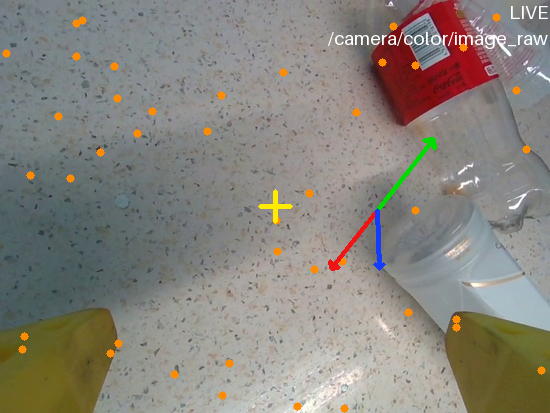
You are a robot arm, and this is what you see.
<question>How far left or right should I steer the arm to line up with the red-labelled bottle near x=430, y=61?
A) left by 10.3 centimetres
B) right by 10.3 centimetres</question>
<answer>B) right by 10.3 centimetres</answer>
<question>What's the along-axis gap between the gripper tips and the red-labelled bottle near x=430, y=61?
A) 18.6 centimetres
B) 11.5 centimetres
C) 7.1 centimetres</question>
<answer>A) 18.6 centimetres</answer>
